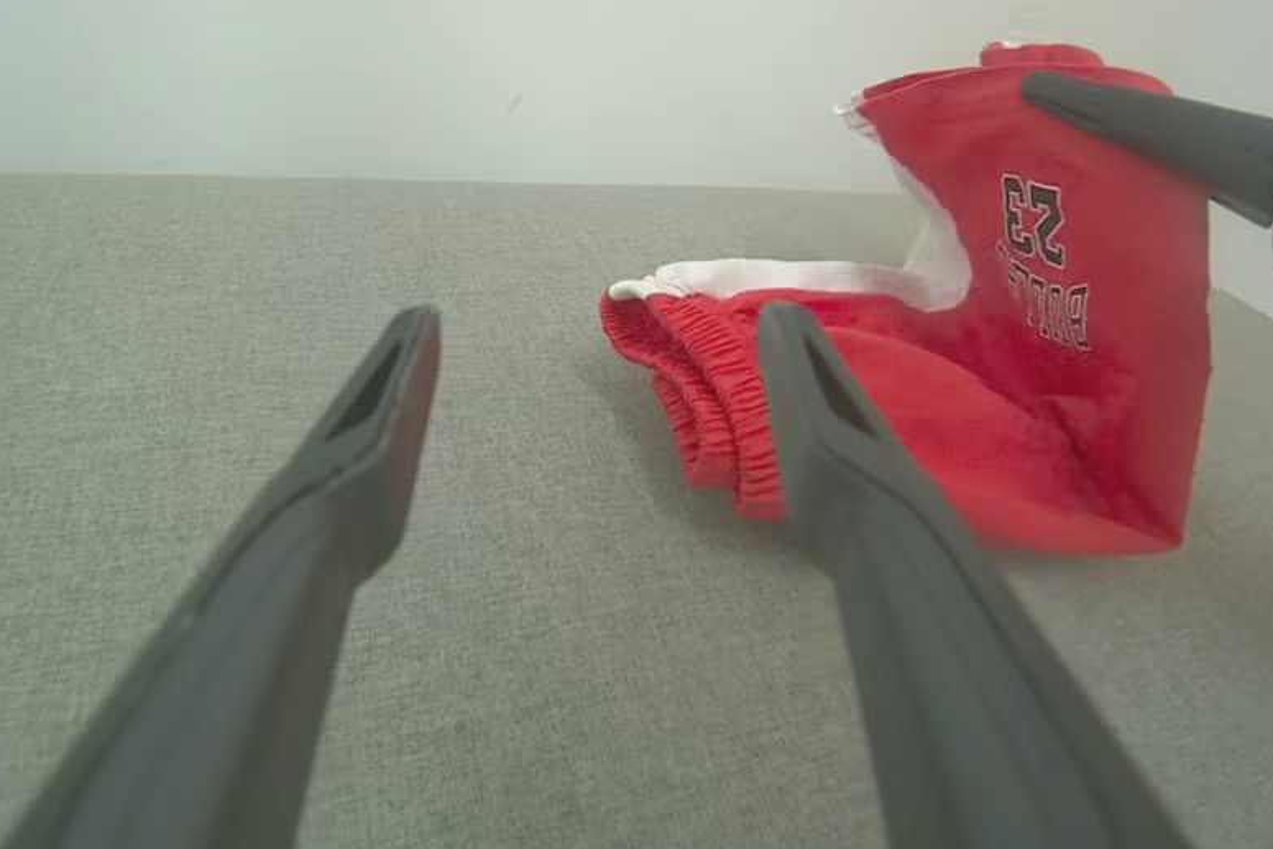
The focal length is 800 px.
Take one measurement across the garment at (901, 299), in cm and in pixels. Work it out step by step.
True size ≈ 18.8 cm
Endpoints: (605, 299), (1204, 299)
Size in the image = 1204 − 605 = 599 px
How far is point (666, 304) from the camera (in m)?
0.261
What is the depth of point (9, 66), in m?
0.495
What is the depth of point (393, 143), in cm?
60.5
